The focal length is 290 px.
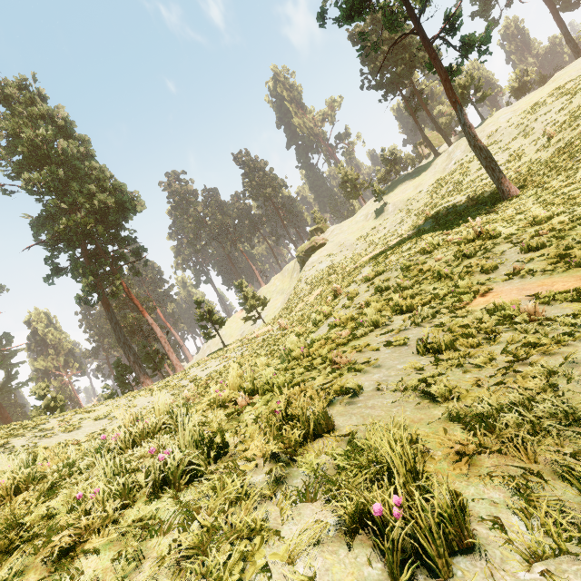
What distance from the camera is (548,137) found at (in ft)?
65.8

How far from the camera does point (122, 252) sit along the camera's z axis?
35094 millimetres

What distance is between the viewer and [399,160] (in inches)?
2630

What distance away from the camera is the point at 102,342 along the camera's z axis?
6988cm

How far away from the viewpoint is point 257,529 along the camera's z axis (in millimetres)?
1621

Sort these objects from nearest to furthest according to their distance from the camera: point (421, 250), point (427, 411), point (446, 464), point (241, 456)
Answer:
1. point (446, 464)
2. point (241, 456)
3. point (427, 411)
4. point (421, 250)

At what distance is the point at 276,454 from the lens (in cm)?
248

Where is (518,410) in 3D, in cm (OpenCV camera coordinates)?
(187, 99, 238)

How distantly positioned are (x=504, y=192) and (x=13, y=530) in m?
21.7

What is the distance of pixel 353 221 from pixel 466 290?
136ft

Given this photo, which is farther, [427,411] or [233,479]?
[427,411]

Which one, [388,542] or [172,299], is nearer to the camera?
[388,542]

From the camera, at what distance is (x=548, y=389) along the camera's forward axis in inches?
106

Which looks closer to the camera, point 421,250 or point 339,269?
point 421,250

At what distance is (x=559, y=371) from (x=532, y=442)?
4.77 feet

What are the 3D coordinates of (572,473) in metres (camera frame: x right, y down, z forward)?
(1.69, 1.10, 1.74)

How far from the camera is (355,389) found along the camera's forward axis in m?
3.41

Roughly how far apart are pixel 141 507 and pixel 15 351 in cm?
8273

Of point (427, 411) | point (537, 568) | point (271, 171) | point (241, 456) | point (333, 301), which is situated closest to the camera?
point (537, 568)

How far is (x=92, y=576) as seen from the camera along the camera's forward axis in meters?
1.59

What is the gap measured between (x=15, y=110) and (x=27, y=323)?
5856 cm

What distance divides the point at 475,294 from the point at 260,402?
606 centimetres

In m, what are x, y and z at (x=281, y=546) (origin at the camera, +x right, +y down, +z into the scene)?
(-0.05, 1.39, 1.58)
